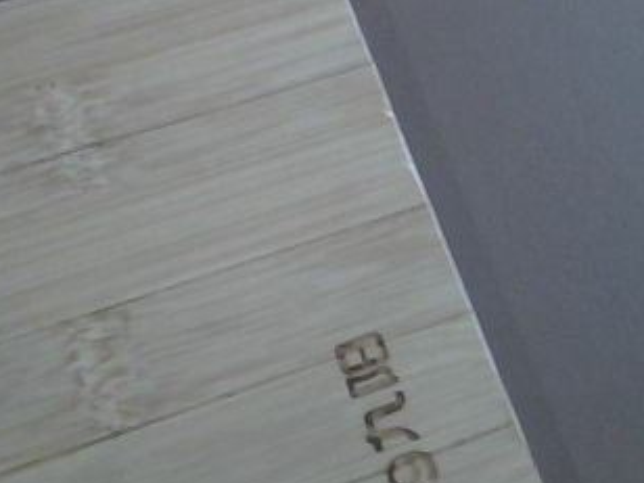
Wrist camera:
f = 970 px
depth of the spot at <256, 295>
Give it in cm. 18.8
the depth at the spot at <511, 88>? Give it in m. 0.220
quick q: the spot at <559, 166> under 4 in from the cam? no
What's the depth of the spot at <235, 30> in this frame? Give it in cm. 20.1
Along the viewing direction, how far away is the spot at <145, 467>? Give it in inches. 6.9
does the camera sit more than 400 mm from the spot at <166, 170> no
